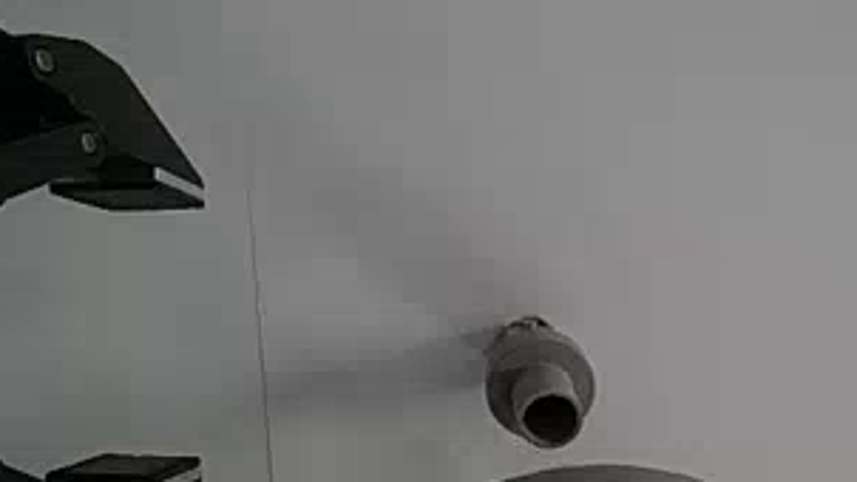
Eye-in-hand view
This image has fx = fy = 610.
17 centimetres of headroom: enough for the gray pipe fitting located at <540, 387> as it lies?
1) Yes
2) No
1

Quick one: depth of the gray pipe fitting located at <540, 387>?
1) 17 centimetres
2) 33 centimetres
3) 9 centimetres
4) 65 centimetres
2

